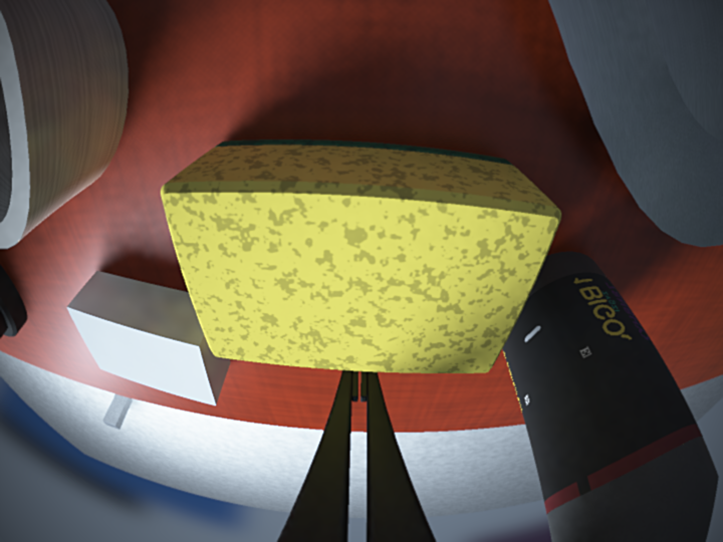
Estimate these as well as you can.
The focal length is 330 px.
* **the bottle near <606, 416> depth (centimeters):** 6.8
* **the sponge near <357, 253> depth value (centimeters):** 7.7
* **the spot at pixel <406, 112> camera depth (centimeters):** 9.3
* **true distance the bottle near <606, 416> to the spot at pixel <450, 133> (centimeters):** 9.8
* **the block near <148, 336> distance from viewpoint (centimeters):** 11.8
